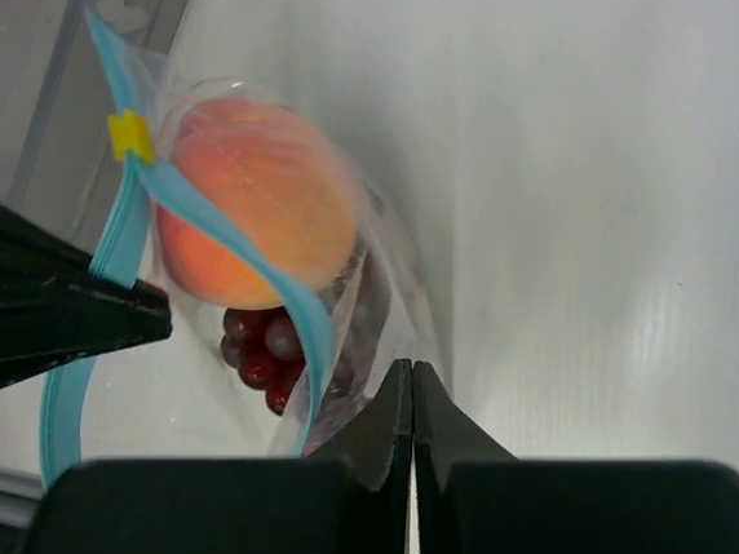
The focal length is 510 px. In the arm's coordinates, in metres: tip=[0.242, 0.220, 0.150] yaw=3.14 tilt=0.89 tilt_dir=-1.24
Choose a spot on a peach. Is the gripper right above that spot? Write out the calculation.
Peach: pixel (260, 160)
Going straight down, the gripper lands at: (510, 331)
Gap right in the picture ≈ -0.053 m
Gap up in the picture ≈ 0.067 m
Picture right, in the arm's axes = (cos(yaw), sin(yaw)) = (cos(3.14), sin(3.14)) = (-1.000, 0.002)
Picture up, in the arm's axes = (-sin(yaw), cos(yaw)) = (-0.002, -1.000)
Move = gap right × picture right + gap up × picture up = -0.053 × (-1.000, 0.002) + 0.067 × (-0.002, -1.000) = (0.053, -0.067) m
New position = tip + move = (0.242, 0.220) + (0.053, -0.067) = (0.295, 0.153) m
Length of the move = √(0.053² + (-0.067)²) = 0.085 m
Lined up (within 0.02 m)? 0.085 ≥ 0.02, so no
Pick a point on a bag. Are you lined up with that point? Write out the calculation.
Bag: pixel (282, 262)
Going straight down, the gripper lands at: (510, 331)
Gap right in the picture ≈ -0.046 m
Gap up in the picture ≈ 0.034 m
Picture right, in the arm's axes = (cos(yaw), sin(yaw)) = (cos(3.14), sin(3.14)) = (-1.000, 0.002)
Picture up, in the arm's axes = (-sin(yaw), cos(yaw)) = (-0.002, -1.000)
Move = gap right × picture right + gap up × picture up = -0.046 × (-1.000, 0.002) + 0.034 × (-0.002, -1.000) = (0.046, -0.034) m
New position = tip + move = (0.242, 0.220) + (0.046, -0.034) = (0.288, 0.186) m
Length of the move = √(0.046² + (-0.034)²) = 0.057 m
Lined up (within 0.02 m)? 0.057 ≥ 0.02, so no
